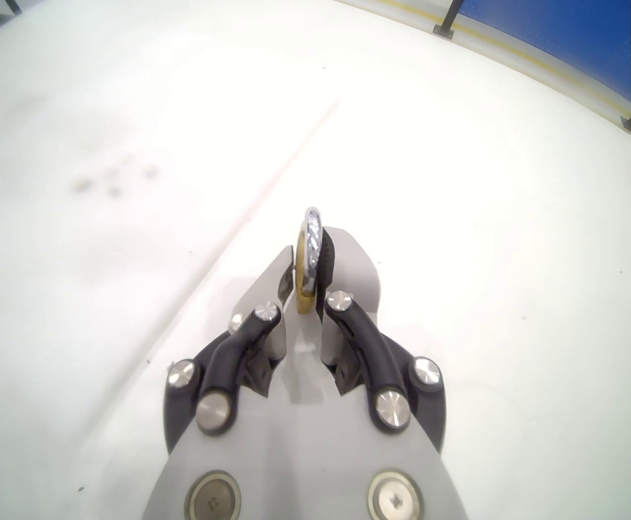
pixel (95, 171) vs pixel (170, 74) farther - Pixel (170, 74).
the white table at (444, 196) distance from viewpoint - 189 mm.
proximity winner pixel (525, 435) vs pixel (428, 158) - Pixel (525, 435).
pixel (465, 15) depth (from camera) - 1354 mm.
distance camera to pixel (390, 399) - 62 mm.
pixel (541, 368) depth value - 146 mm.
